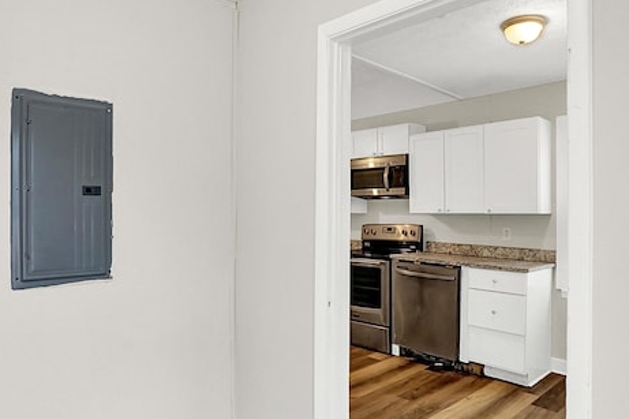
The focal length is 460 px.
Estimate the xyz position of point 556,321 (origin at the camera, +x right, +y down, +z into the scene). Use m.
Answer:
(2.17, 1.01, 4.04)

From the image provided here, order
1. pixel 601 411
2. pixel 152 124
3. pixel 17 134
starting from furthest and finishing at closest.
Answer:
pixel 152 124 > pixel 17 134 > pixel 601 411

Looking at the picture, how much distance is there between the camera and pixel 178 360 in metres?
2.31

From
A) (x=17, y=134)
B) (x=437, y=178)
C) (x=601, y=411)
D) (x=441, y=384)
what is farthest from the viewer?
(x=437, y=178)

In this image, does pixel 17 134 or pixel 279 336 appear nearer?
pixel 17 134

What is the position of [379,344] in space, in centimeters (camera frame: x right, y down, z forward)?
(66, 136, 452)

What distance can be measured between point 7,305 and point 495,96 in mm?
4211

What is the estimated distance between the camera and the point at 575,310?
130 cm

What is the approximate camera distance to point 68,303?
1.98 m

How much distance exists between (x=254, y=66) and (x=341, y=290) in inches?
49.9

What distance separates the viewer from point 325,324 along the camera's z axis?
2.04m

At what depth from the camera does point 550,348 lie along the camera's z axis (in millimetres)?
3972

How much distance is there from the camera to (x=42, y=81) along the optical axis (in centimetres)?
194

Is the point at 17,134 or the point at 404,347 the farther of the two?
the point at 404,347

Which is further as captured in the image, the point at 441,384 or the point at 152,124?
the point at 441,384

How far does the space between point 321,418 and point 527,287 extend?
2323 mm

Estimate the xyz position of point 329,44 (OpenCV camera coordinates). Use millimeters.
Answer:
(68, -734, 2082)

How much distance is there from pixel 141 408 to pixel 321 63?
6.02ft

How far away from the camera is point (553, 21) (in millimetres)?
2755

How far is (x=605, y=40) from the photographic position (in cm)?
129

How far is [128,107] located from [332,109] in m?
0.95

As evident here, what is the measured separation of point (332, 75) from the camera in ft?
6.85

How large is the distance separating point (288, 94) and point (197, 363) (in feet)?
4.78
